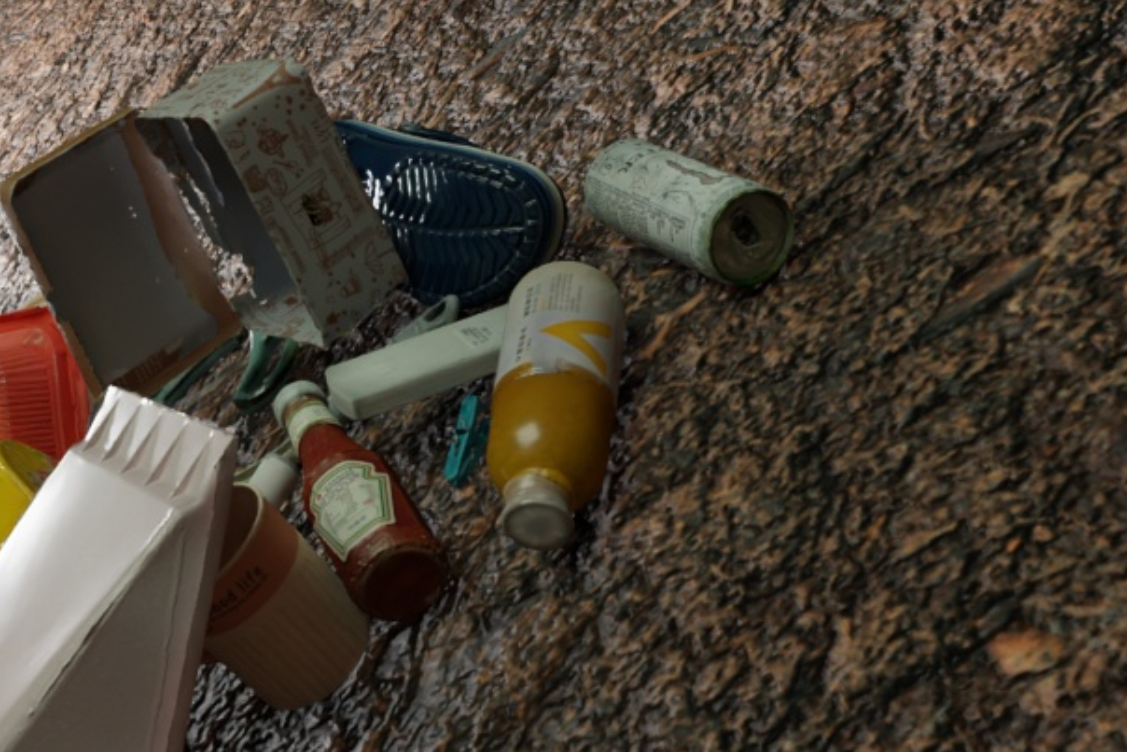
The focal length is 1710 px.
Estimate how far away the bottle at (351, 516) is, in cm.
100.0
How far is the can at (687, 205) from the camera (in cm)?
99.6
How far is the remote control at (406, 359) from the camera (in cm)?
104.1
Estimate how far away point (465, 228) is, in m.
1.125
